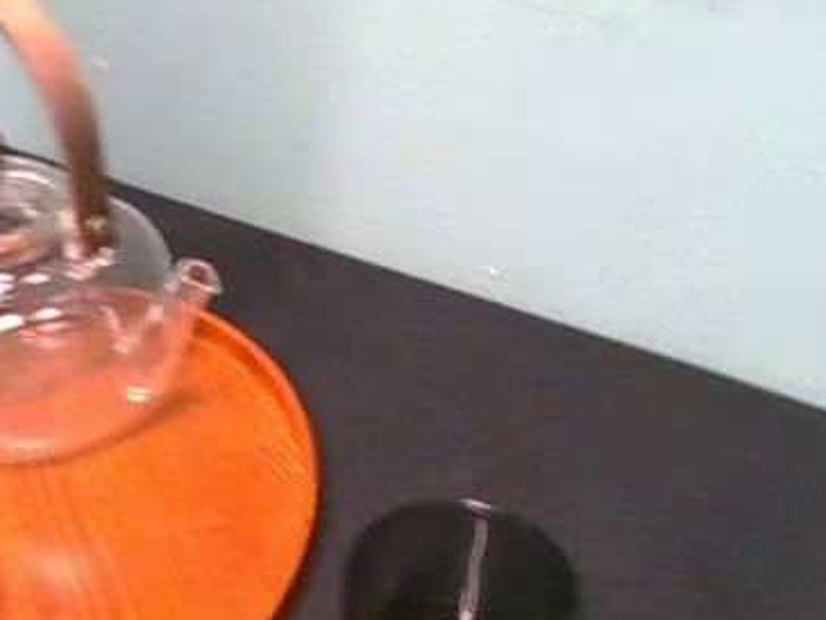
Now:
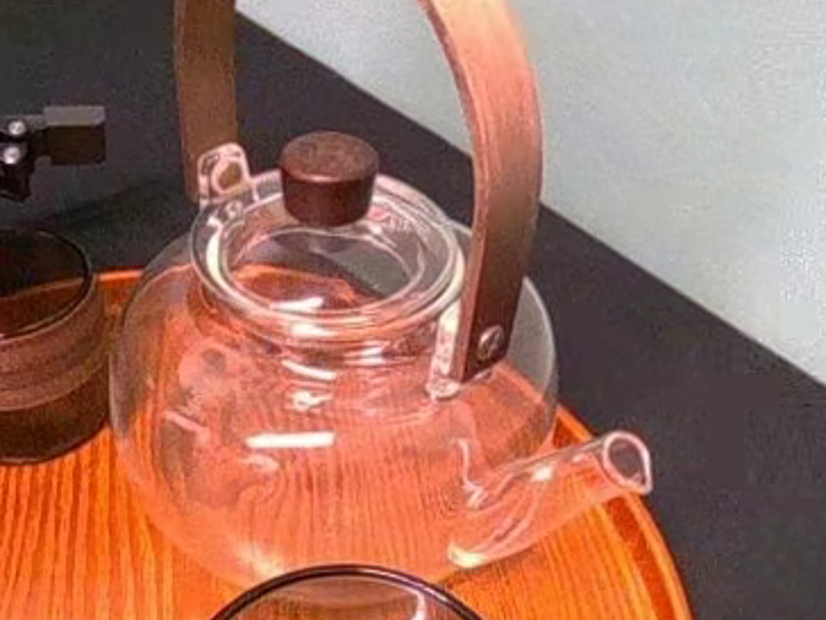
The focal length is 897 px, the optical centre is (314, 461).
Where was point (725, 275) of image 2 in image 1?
[301, 212]
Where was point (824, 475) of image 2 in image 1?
[385, 314]
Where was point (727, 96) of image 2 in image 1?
[260, 85]
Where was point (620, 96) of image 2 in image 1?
[196, 103]
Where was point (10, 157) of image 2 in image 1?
out of view
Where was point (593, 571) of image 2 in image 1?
[237, 398]
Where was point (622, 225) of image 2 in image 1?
[227, 197]
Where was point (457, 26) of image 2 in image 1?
[14, 25]
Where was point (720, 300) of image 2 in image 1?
[304, 231]
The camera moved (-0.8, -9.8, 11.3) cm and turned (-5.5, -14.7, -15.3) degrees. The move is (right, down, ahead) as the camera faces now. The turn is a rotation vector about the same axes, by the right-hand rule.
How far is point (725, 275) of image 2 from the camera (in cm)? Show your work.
Match in image 1: (301, 212)
Lens distortion: small
Without the rotation = (301, 212) rotated by (5.5, 14.7, 15.3) degrees = (621, 143)
Parallax in y = 143 - 275 = -132 px
Pixels from centre = 143 - 461 = -318 px
Depth = (focal length * move down - pixels from centre * move ahead) / parallax = (897 * (-9.8) - (-318) * 11.3) / (-132) = (-8790.6 - (-3593.4)) / (-132) = -5197.2 / (-132) = 39.4 cm
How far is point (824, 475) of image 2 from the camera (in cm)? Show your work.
Match in image 1: (385, 314)
Lens distortion: small
Without the rotation = (385, 314) rotated by (5.5, 14.7, 15.3) degrees = (681, 271)
Parallax in y = 271 - 475 = -204 px
Pixels from centre = 271 - 461 = -190 px
Depth = (focal length * move down - pixels from centre * move ahead) / parallax = (897 * (-9.8) - (-190) * 11.3) / (-204) = (-8790.6 - (-2147)) / (-204) = -6643.6 / (-204) = 32.6 cm
